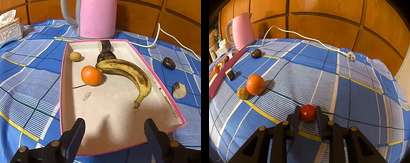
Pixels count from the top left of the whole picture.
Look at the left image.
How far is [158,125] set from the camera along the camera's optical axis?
173mm

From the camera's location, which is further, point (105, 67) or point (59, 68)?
point (59, 68)

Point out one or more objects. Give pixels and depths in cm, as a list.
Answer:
- pink tray [180,118]: 15.5 cm

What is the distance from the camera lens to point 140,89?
0.21 meters

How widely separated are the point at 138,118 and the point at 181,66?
288 millimetres

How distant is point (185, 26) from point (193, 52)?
13.7cm

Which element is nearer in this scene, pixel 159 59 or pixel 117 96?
pixel 117 96

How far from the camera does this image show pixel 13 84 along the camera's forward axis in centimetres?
22.5

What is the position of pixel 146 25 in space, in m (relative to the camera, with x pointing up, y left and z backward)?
(0.266, -0.209, -0.478)

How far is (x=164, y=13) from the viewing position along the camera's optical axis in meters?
0.41

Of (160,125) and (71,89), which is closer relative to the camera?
(160,125)

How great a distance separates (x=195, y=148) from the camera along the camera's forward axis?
0.437 feet

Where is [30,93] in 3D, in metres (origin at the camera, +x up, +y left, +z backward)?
(-0.023, 0.145, -0.212)

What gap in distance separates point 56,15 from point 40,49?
324mm

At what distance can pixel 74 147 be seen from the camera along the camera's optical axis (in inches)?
3.12

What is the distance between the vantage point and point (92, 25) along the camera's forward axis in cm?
34.4

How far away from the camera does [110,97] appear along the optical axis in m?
0.21

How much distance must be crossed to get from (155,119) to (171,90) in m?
0.10
